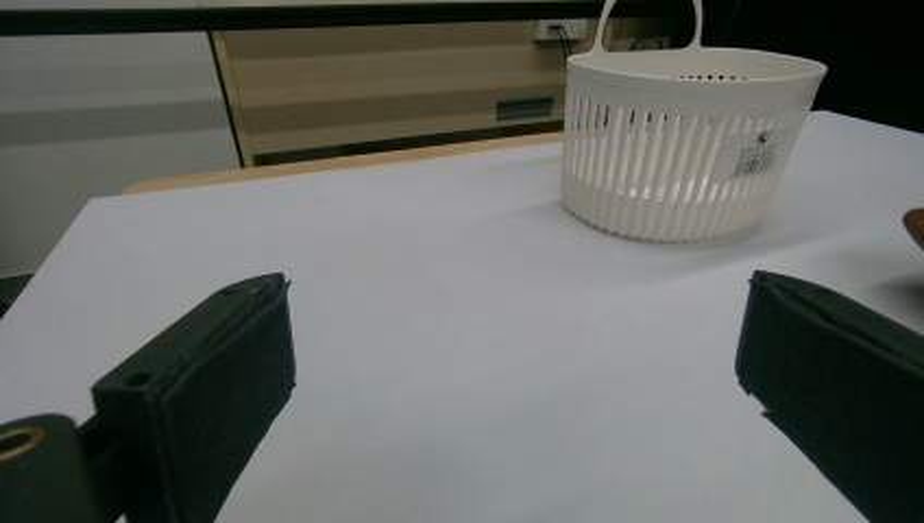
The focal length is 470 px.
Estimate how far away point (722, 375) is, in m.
0.202
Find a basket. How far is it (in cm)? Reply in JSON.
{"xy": [685, 116], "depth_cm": 25.5}
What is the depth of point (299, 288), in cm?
25.9
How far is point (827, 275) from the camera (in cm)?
27.2
